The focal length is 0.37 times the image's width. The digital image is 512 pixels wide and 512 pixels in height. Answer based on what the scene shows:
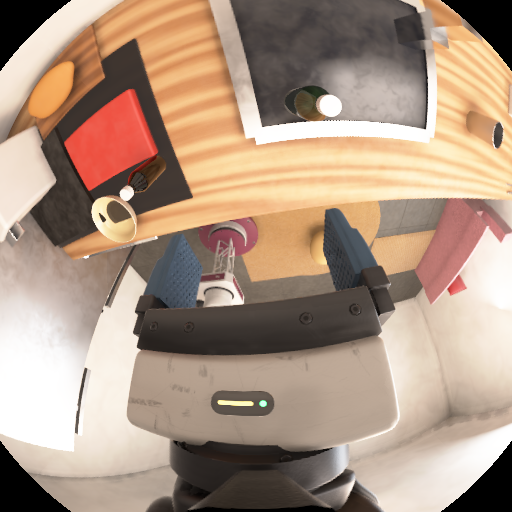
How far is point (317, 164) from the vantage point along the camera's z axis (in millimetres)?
449

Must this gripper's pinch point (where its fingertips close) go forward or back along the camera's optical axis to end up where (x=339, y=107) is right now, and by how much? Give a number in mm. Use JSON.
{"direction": "forward", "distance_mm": 49}

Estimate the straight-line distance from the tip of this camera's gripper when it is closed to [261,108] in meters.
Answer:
0.378

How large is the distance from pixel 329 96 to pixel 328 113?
2.5 cm

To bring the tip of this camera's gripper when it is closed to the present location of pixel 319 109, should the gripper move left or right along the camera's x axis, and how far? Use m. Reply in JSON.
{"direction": "right", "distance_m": 0.084}

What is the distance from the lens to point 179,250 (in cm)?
11.5

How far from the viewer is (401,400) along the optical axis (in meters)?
1.812

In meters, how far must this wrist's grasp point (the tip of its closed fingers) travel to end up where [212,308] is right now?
0.070

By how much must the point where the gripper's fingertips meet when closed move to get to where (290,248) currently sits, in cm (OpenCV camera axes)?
(35.3, -6.7, 179.0)

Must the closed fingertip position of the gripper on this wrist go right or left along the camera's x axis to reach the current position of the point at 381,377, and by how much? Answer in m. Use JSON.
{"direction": "right", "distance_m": 0.037}

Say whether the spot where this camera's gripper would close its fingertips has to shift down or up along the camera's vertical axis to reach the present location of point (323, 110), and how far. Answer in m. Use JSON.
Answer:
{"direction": "up", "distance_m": 0.179}

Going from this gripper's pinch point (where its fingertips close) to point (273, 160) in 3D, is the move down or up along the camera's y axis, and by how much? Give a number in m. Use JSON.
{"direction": "up", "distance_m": 0.235}

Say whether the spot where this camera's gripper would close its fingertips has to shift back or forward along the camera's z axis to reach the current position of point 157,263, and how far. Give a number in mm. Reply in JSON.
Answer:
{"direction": "back", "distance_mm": 24}

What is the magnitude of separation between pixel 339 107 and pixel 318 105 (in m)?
0.029

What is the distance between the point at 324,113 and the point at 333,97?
0.090ft

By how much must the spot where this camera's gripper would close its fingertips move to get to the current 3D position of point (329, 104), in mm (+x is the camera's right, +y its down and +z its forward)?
(95, -186, 47)

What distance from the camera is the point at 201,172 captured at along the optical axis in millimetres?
464

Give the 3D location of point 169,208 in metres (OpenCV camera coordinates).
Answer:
(-0.271, -0.149, 0.542)

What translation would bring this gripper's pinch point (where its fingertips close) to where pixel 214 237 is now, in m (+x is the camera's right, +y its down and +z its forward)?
(-0.357, -0.149, 1.473)

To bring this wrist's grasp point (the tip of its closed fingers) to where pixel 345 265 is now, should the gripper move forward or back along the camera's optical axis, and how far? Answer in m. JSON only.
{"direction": "back", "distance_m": 0.045}
